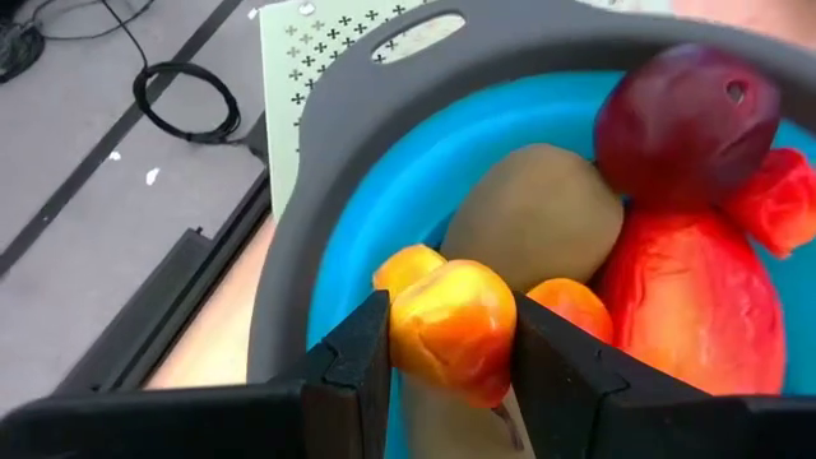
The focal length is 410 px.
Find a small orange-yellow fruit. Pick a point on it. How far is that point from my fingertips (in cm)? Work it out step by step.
Where the fingertips would meet: pixel (449, 306), depth ≈ 11.0 cm
Small orange-yellow fruit: pixel (454, 328), depth ≈ 8.5 cm
Ahead = object depth − fingertip depth = 8.5 − 11.0 = -2.5 cm
Right of the fingertips ≈ -0.1 cm
Down from the fingertips ≈ 0.0 cm
Straight-line distance = √(ahead² + right² + down²) = √((-2.5)² + (-0.1)² + 0.0²) = 2.5 cm
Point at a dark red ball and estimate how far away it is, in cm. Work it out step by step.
Pixel: (685, 121)
Edges: (621, 80), (746, 176)
Span in the image = √((746 − 621)² + (176 − 80)²) = 158 px
True span ≈ 4.4 cm
Distance = focal length × true span / span in the image = 410 × 4.4 / 158 = 11.4 cm
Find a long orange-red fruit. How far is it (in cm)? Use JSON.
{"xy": [695, 306], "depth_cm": 12.2}
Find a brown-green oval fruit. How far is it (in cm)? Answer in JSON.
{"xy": [533, 218], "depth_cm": 13.2}
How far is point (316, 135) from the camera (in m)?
0.122
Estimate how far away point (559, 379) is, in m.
0.072
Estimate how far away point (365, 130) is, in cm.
12.3
